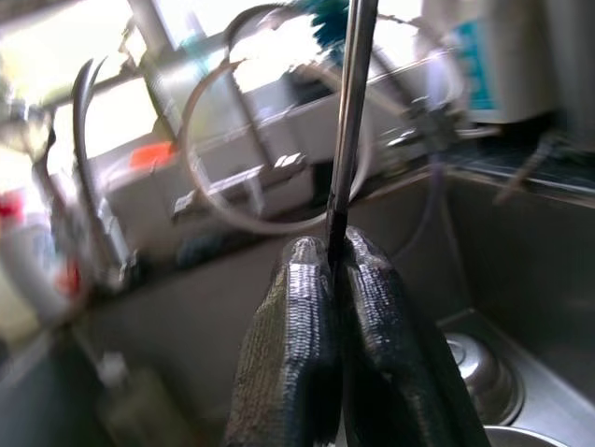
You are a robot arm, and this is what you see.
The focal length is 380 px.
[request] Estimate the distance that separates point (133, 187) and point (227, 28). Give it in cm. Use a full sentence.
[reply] A straight line from point (133, 187) to point (227, 28) would be 23.8 centimeters long.
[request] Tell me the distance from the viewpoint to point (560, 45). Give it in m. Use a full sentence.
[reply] In this image, the depth of point (560, 45) is roughly 0.298 meters.
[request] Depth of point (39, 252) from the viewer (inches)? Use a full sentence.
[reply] From where the picture was taken, point (39, 252) is about 18.3 inches away.
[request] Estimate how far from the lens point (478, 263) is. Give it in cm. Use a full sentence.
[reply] From the lens, point (478, 263) is about 47.5 centimeters away.
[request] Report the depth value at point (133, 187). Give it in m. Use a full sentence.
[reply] Point (133, 187) appears at a camera distance of 0.507 meters.
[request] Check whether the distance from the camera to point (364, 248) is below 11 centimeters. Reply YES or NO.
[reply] YES
